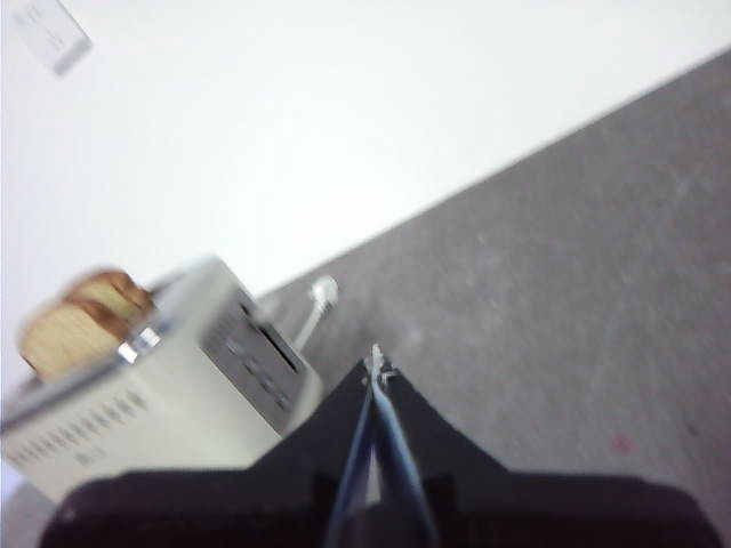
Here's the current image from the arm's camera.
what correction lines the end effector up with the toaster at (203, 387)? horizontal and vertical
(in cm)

left by 12.9, down by 15.0

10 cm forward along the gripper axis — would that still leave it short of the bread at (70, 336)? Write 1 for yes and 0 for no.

1

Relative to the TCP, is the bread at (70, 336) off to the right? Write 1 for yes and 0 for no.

0

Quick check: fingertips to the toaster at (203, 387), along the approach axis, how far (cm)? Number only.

21.8

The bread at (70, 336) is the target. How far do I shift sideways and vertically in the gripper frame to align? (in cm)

left by 25.2, down by 13.3

